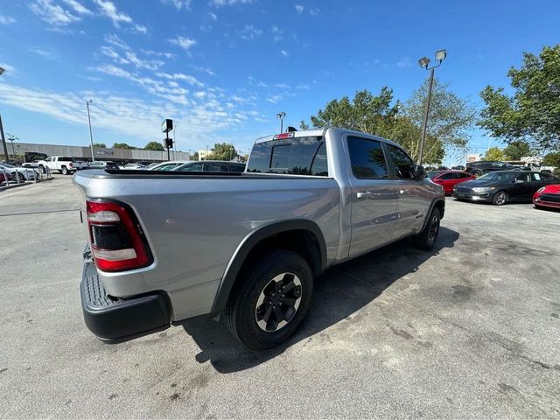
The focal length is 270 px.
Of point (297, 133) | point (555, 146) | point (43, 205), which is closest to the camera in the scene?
point (297, 133)

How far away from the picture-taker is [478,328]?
2.64m

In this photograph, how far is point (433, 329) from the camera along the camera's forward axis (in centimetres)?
262

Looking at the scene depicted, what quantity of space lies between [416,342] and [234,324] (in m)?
1.65

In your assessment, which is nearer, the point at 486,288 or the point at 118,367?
the point at 118,367

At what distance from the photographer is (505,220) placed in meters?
8.03

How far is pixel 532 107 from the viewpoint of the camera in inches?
609

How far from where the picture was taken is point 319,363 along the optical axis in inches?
85.7

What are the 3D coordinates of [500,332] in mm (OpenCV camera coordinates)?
(2114, 1176, 2582)

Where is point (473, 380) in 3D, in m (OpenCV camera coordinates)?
(1.44, 1.27, 2.01)

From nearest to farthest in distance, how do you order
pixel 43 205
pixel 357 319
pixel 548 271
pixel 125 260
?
1. pixel 125 260
2. pixel 357 319
3. pixel 548 271
4. pixel 43 205

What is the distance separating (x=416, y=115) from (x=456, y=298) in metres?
26.9

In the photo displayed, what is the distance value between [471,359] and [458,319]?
647 millimetres

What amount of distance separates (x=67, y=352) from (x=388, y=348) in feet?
9.00

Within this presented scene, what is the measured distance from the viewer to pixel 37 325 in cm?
263

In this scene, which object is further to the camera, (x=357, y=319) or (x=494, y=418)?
(x=357, y=319)

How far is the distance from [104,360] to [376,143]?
3643 mm

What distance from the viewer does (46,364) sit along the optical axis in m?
2.13

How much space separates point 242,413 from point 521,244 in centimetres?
646

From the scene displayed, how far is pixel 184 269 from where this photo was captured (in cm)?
172

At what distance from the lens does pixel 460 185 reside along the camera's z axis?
1228 cm

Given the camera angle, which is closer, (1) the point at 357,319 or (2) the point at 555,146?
(1) the point at 357,319

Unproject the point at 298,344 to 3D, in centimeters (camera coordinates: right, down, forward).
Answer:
(17, 120, 242)
